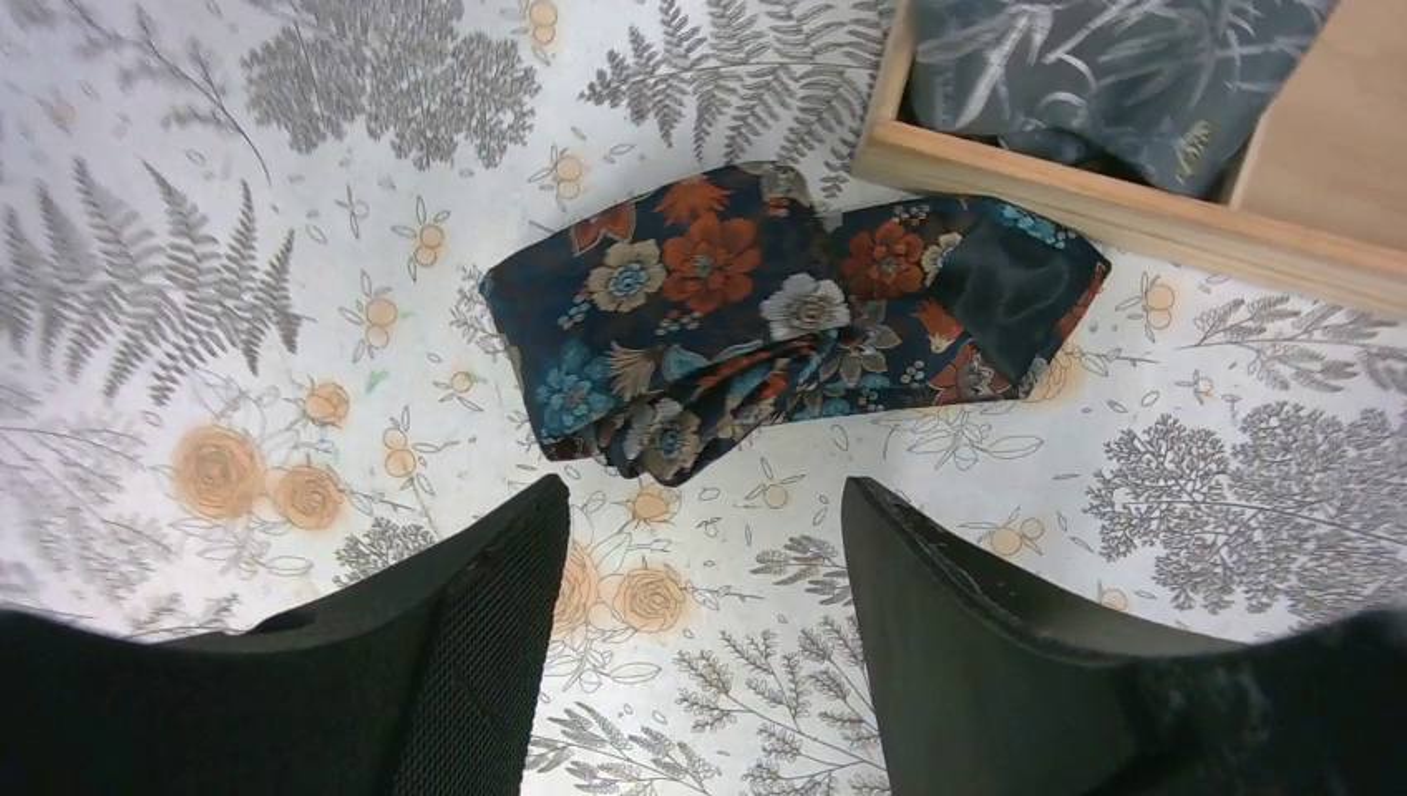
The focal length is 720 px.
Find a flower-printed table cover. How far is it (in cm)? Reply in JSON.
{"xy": [286, 158], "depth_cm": 28.5}
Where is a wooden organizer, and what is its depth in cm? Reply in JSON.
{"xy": [1301, 232], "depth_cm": 21.2}
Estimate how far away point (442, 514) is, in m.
0.289
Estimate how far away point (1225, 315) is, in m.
0.262
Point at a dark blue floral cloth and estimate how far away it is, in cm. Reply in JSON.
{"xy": [705, 319], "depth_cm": 21.4}
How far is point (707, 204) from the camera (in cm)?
22.0
